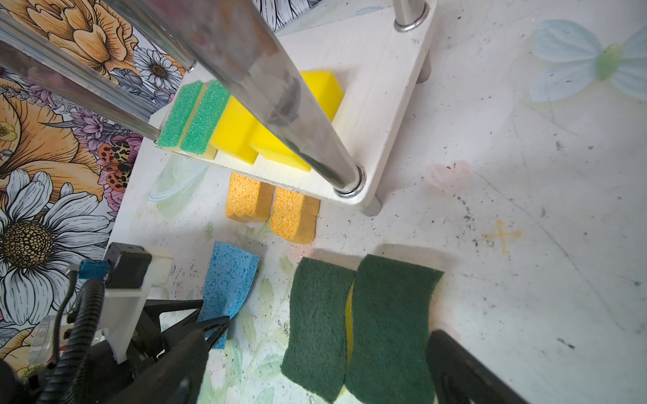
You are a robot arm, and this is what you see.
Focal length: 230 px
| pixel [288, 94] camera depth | 4 in |
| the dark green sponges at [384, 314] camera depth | 8 in |
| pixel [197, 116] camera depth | 14 in |
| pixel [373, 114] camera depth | 8 in |
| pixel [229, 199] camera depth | 13 in |
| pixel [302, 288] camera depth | 10 in |
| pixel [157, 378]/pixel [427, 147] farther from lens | pixel [427, 147] |
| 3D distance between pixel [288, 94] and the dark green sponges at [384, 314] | 7 in |
